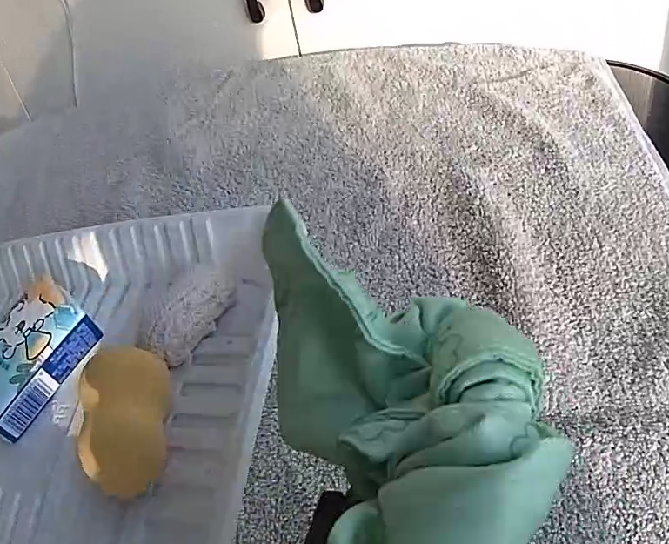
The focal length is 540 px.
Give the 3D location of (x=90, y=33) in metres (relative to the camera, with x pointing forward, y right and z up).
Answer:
(0.535, -0.288, 0.287)

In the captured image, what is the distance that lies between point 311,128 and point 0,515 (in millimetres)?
296

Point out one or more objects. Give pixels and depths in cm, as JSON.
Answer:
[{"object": "crumpled green cloth", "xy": [438, 430], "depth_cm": 9.5}, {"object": "tray", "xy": [3, 534], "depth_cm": 18.7}]

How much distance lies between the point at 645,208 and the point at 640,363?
10.6 cm

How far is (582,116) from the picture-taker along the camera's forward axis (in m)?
0.324

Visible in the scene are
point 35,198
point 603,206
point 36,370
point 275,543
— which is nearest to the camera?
point 275,543

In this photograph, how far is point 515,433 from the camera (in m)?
0.090

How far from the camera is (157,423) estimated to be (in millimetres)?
185

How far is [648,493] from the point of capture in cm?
15.0

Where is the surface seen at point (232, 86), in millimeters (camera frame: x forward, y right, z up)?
(442, -91, 163)

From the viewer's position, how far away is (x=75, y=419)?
0.223 meters

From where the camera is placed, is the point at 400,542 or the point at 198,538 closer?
the point at 400,542

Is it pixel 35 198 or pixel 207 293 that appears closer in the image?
pixel 207 293

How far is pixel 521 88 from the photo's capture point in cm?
35.7

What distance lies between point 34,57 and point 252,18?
0.959ft

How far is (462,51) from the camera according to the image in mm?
416

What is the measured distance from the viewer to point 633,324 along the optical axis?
203 mm

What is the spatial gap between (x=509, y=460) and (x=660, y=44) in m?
0.554
